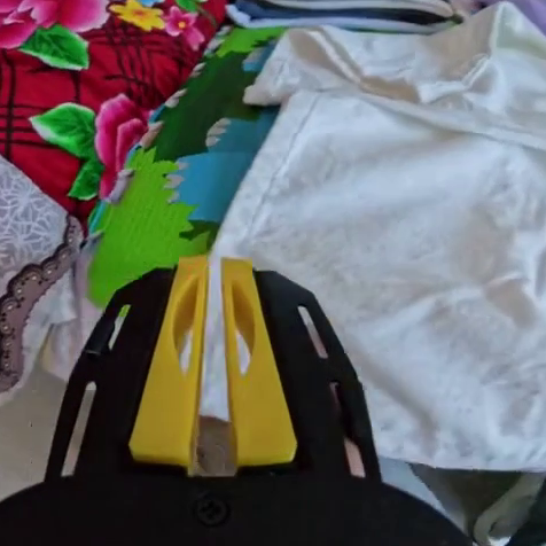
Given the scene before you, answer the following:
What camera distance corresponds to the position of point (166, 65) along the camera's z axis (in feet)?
1.29

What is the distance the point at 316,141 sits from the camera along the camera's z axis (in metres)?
0.38

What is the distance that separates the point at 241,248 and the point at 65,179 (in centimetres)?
19.6

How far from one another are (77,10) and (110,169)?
27.5 centimetres

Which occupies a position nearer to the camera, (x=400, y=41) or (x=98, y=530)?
(x=98, y=530)

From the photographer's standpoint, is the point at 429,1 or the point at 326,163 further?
the point at 429,1

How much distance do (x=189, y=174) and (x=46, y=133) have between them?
0.17m

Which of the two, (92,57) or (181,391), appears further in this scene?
(92,57)

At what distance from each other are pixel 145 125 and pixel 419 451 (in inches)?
19.04

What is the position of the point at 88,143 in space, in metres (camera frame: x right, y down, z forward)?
(-0.192, -0.137, 0.288)

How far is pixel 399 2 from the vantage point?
0.48m

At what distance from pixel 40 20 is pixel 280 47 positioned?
395 millimetres

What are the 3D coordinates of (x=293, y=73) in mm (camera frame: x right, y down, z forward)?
(42, -320, 465)

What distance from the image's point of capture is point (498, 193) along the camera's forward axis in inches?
13.21

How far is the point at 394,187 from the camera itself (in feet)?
1.15

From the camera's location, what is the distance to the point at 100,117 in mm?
296

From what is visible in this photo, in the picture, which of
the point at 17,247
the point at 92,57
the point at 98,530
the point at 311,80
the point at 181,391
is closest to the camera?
the point at 98,530

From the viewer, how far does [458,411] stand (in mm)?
266

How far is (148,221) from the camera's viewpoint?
0.35 m

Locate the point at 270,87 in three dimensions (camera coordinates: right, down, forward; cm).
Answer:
(0.3, -28.0, 44.4)

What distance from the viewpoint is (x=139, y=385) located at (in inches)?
2.79

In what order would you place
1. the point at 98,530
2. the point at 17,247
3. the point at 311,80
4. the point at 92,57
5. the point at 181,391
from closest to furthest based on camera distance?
1. the point at 98,530
2. the point at 181,391
3. the point at 17,247
4. the point at 92,57
5. the point at 311,80

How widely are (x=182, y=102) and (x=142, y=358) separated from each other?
47.2 centimetres
